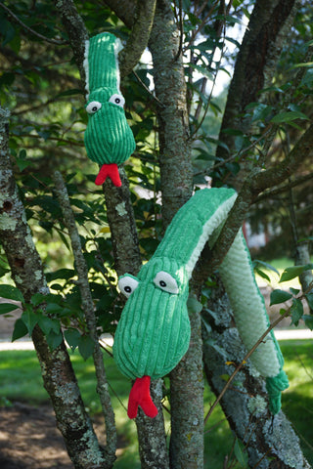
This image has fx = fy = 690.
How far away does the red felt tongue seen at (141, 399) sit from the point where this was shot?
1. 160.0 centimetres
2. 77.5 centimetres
2

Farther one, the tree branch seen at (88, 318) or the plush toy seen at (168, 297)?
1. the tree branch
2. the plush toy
1

